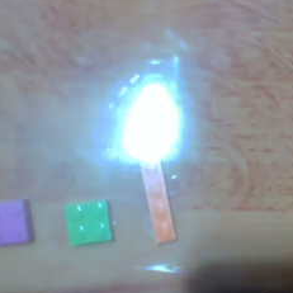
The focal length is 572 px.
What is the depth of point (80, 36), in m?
0.23
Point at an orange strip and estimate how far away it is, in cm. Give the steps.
Location: (159, 213)
Edge pixels: (151, 164), (166, 242)
Apparent size = √((166 − 151)² + (242 − 164)²) = 79 px
Actual size ≈ 3.2 cm
Depth = focal length × actual size ÷ apparent size = 572 × 3.2 ÷ 79 = 23.2 cm
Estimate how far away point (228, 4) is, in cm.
22.9
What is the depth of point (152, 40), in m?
0.23
